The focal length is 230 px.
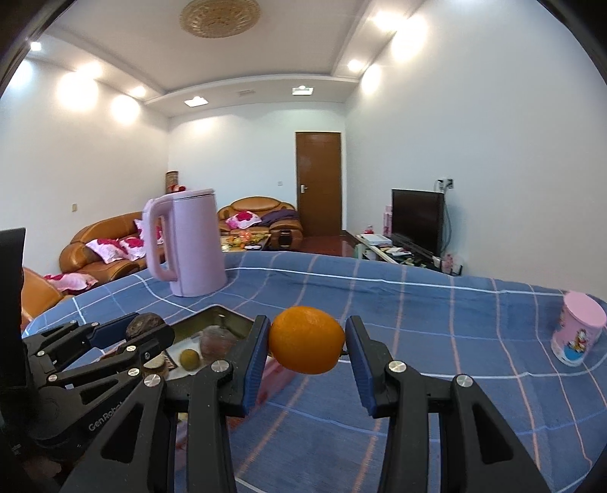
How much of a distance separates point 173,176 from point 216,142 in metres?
1.055

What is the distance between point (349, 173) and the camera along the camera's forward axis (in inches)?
154.82

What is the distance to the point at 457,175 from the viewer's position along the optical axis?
4.195 feet

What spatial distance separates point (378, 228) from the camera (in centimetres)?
284.4

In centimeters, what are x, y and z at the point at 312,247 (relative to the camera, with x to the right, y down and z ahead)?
(9.6, -22.1, 375.0)

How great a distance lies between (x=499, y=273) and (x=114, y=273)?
275.8 cm

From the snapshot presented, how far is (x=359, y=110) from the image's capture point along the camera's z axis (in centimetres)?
305.6

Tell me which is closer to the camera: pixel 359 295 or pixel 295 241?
pixel 359 295

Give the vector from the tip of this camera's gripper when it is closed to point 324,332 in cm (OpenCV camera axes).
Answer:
(0.8, -0.3, -2.3)

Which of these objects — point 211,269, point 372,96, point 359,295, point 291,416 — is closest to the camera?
point 291,416

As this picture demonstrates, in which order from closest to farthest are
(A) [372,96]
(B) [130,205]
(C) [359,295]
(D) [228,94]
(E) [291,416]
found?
(E) [291,416]
(C) [359,295]
(A) [372,96]
(B) [130,205]
(D) [228,94]

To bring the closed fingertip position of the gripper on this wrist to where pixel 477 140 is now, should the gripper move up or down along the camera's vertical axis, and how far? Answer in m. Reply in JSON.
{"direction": "up", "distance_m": 0.781}

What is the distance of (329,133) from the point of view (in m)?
3.975

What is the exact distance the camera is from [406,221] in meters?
1.830

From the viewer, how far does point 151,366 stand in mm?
198

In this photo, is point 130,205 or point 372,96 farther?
point 130,205

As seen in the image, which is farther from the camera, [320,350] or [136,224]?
[136,224]

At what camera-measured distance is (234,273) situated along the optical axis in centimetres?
52.5

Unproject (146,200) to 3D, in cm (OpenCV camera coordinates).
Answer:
(-272.8, -104.4, 320.1)

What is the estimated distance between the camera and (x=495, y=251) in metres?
1.006

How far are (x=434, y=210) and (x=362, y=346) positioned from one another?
1622 millimetres

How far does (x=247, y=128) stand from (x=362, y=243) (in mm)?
3218

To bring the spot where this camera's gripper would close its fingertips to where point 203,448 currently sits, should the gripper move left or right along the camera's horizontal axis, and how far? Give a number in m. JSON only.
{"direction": "left", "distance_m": 0.026}

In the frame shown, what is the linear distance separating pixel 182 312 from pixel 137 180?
384.5 cm

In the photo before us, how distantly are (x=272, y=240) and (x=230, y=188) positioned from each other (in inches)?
66.95

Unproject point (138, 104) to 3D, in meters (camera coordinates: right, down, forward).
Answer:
(-2.841, -2.662, 2.475)

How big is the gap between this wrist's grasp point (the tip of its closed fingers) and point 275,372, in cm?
11.5
